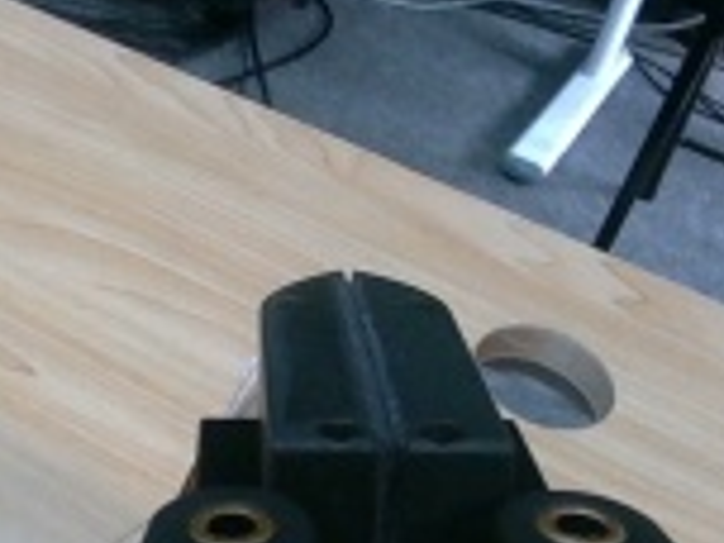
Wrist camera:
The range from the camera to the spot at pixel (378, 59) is one hundred eighty-two centimetres.
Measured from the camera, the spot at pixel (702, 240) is one hundred fifty-eight centimetres away.
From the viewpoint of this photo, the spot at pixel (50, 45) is forty-eight centimetres away.
